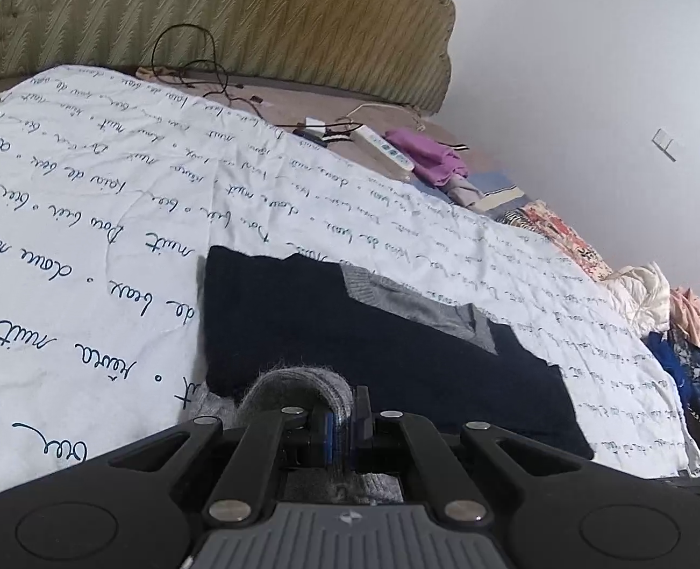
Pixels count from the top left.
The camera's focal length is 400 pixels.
Query: The point at (286, 526) and the purple cloth at (429, 155): which one is nearer to the camera?
Result: The closer one is the point at (286, 526).
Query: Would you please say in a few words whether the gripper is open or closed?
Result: Nearly closed, pinching grey fabric
Query: If I'm looking through this camera, how far away is the padded olive headboard at (247, 21)? No need to be exact.
Result: Its depth is about 800 mm.
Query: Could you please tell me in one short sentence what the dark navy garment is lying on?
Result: The dark navy garment is lying on a white sheet printed with cursive writing.
Query: quick q: the power strip at (386, 147) farther from cam than the point at (589, 8)? Answer yes or no.
Result: No.
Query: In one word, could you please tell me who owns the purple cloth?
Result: Unknown
